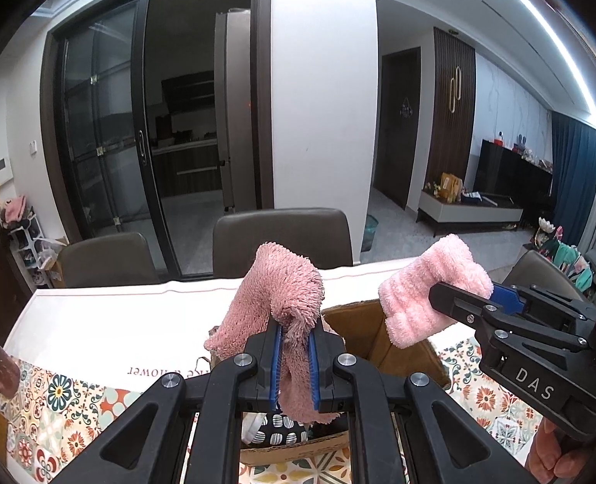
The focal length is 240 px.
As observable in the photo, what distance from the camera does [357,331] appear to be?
0.306 metres

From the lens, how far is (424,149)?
2186mm

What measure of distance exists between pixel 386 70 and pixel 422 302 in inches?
141.36

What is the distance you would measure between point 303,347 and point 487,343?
0.084 m

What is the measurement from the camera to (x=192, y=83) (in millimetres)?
2438

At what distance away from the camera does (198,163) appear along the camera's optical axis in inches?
112.98

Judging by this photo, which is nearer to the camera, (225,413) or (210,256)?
(225,413)

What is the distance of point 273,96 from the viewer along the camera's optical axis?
1035 mm

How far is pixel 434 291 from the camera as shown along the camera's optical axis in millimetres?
127

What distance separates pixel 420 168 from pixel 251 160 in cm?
194.1

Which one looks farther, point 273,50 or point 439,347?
point 273,50

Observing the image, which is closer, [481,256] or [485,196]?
[481,256]

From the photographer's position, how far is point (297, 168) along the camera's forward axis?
1261mm

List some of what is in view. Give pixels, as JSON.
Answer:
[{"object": "dusty-pink towel", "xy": [275, 297]}]

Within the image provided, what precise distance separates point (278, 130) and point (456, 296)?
1.205m

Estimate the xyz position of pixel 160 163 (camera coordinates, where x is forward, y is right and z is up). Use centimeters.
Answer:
(274.0, -187.5, 110.3)

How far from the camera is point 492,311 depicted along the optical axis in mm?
81

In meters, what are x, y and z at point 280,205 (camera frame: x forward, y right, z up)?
(1.361, -0.099, 0.209)
